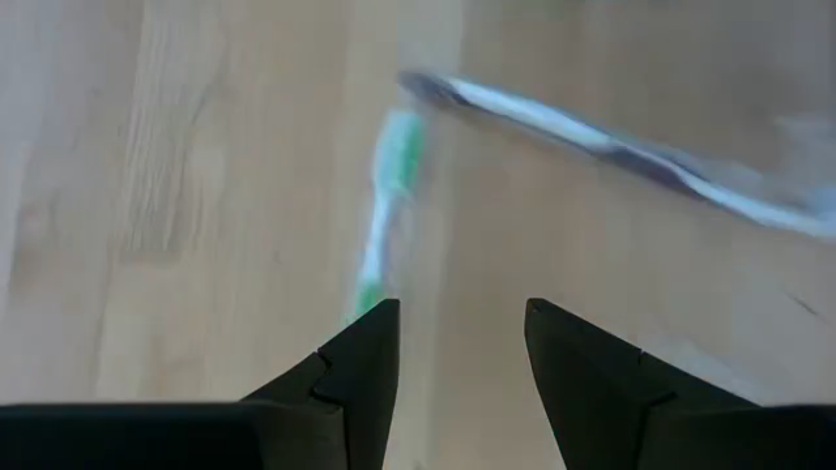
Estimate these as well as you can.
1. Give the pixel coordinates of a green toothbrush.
(x=389, y=196)
